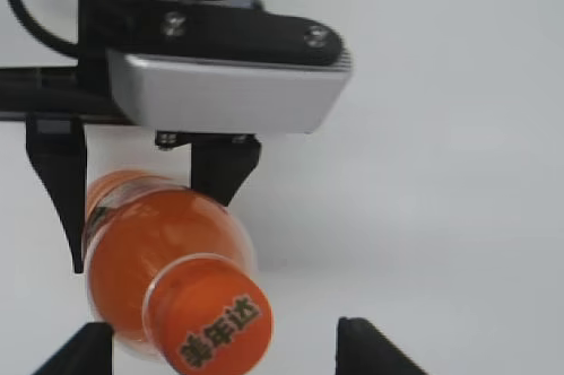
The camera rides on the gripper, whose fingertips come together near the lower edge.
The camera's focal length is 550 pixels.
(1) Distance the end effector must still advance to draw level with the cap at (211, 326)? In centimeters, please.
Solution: 1.8
